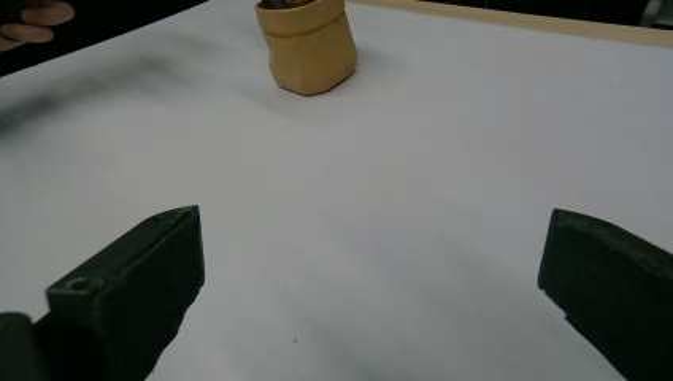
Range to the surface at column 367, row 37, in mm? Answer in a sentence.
In camera coordinates, the surface at column 367, row 37 has a depth of 405 mm.

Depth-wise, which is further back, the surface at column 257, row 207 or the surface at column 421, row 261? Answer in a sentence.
Of the surface at column 257, row 207 and the surface at column 421, row 261, the more remote from the camera is the surface at column 257, row 207.

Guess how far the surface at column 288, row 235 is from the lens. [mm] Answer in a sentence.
From the look of it, the surface at column 288, row 235 is 207 mm from the camera.

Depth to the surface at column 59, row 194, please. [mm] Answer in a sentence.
The camera's distance to the surface at column 59, row 194 comes out to 278 mm.

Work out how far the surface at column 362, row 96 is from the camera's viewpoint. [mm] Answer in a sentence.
The camera's distance to the surface at column 362, row 96 comes out to 311 mm.

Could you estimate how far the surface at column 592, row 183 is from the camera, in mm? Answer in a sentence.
The estimated depth of the surface at column 592, row 183 from the camera is 197 mm.

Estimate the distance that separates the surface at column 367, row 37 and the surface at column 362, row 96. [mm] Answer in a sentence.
The actual distance between the surface at column 367, row 37 and the surface at column 362, row 96 is close to 134 mm.

